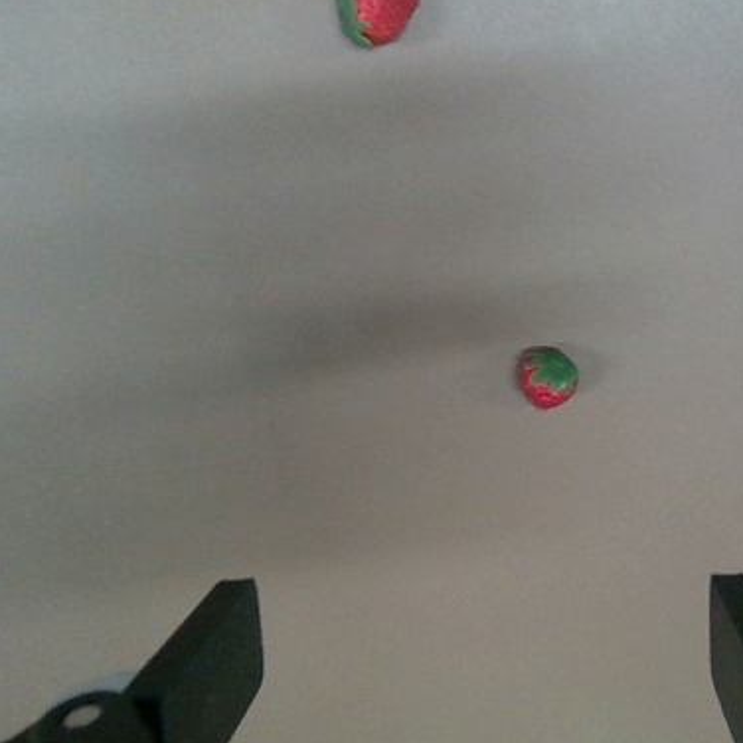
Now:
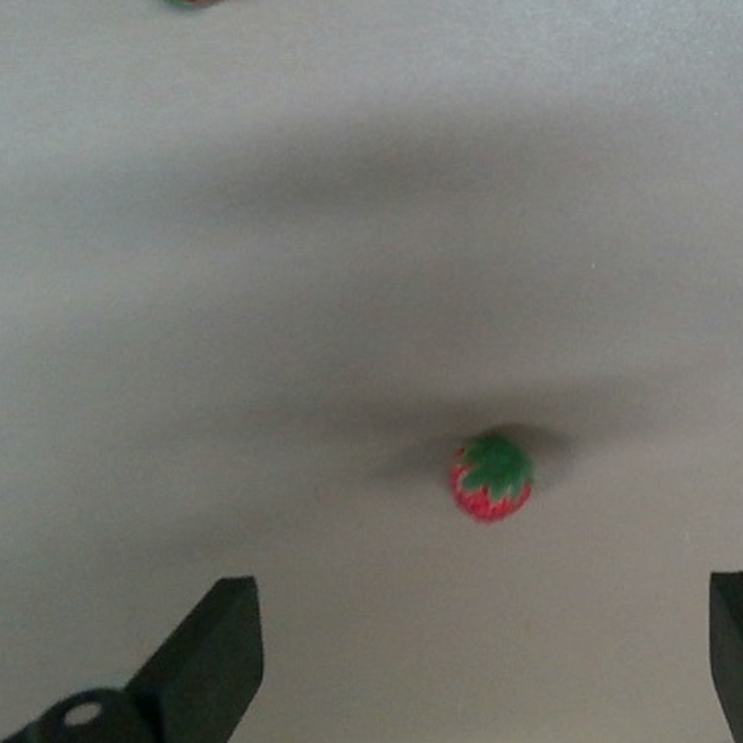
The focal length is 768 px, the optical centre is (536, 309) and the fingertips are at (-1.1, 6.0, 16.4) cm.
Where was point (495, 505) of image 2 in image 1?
[553, 396]
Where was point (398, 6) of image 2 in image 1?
[510, 54]
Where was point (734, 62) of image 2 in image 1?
[732, 101]
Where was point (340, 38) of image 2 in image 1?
[470, 73]
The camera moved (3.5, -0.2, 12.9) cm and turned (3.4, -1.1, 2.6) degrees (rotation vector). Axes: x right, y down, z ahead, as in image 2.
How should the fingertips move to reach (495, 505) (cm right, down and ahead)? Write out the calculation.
Same point in image 1: (553, 396)
Lens distortion: small
With the camera's turn undone = (553, 396) rotated by (-3.4, 1.1, -2.6) degrees = (573, 441)
Disparity in x = 573 - 495 = 78 px
Pixels from centre = 573 - 536 = 37 px
Depth = (focal length × move right - pixels from centre × move ahead) / disparity = (768 × 3.5 - 37 × 12.9) / 78 = (2688 - 477.3) / 78 = 2210.7 / 78 = 28.3 cm
Right of the camera = (x - centre x) × depth / focal length = (495 - 536) × 28.3 / 768 = -1.5 cm
Down from the camera = (y - centre y) × depth / focal length = (505 - 309) × 28.3 / 768 = 7.2 cm
Offset = (right, down, depth) - fingertips = (-1.5, 7.2, 28.3) - (-1.1, 6.0, 16.4) = (-0.4, 1.2, 11.9) cm
Between the fingers? no
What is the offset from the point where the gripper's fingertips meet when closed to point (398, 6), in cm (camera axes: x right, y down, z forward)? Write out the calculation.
Same point in image 1: (510, 54)
Lens distortion: small
With the camera's turn undone = (510, 54) rotated by (-3.4, 1.1, -2.6) degrees = (515, 105)
Disparity in x = 515 - 398 = 117 px
Pixels from centre = 515 - 536 = -21 px
Depth = (focal length × move right - pixels from centre × move ahead) / disparity = (768 × 3.5 - (-21) × 12.9) / 117 = (2688 - (-270.9)) / 117 = 2958.9 / 117 = 25.3 cm
Right of the camera = (x - centre x) × depth / focal length = (398 - 536) × 25.3 / 768 = -4.5 cm
Down from the camera = (y - centre y) × depth / focal length = (6 - 309) × 25.3 / 768 = -10.0 cm
Offset = (right, down, depth) - fingertips = (-4.5, -10.0, 25.3) - (-1.1, 6.0, 16.4) = (-3.4, -16.0, 8.9) cm
Between the fingers? no
